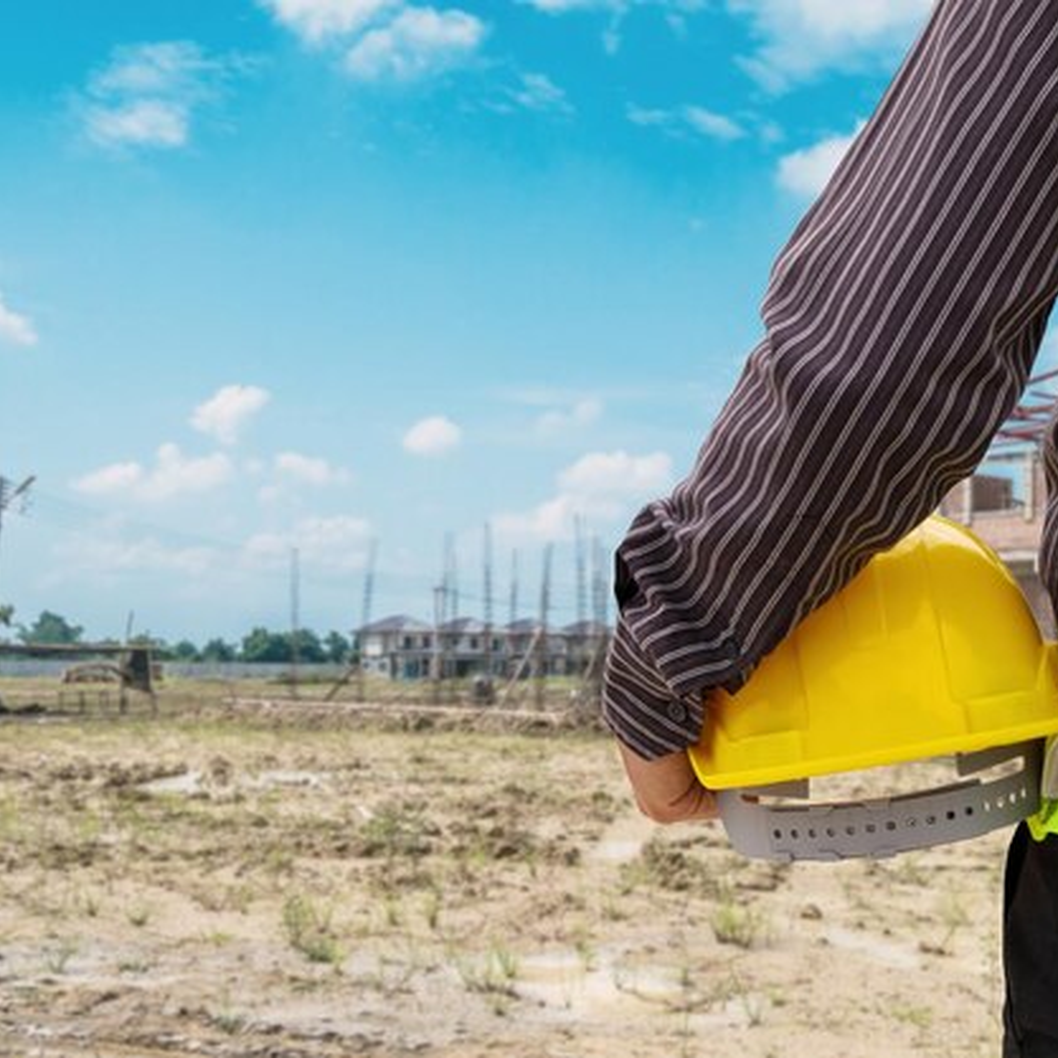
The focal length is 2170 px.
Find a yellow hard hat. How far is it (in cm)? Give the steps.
Location: (894, 701)
Opposite edges: (726, 808), (1031, 615)
Size in pixels = sqrt((1031 - 726)^2 + (808 - 615)^2) = 361 px
Physical size: about 24.8 cm
Distance from the camera = focal length * physical size / size in pixels = 2170 * 24.8 / 361 = 149.1 cm
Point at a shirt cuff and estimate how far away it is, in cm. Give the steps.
Location: (648, 704)
Opposite edges: (610, 650), (681, 749)
Size in pixels = sqrt((681 - 610)^2 + (749 - 650)^2) = 122 px
Physical size: about 8.6 cm
Distance from the camera = focal length * physical size / size in pixels = 2170 * 8.6 / 122 = 153.0 cm
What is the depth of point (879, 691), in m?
1.48
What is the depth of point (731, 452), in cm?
145.6
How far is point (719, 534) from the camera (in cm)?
144.6
